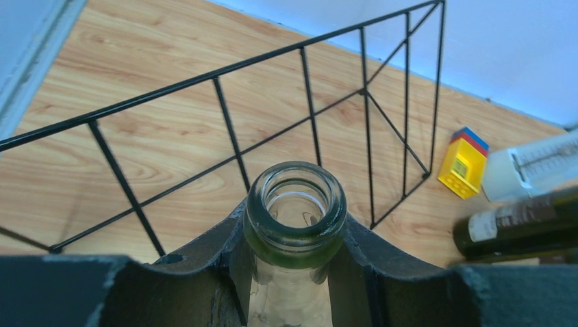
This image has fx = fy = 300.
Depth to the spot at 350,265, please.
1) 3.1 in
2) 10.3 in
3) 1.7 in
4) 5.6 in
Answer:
1)
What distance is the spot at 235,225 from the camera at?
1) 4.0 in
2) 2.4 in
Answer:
1)
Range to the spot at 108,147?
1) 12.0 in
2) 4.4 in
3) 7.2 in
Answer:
3)
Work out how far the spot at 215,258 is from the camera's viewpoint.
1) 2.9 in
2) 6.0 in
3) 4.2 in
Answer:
1)
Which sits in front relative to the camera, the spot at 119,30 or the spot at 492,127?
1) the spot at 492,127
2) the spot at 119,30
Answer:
2)
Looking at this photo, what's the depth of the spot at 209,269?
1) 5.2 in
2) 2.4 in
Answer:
2)
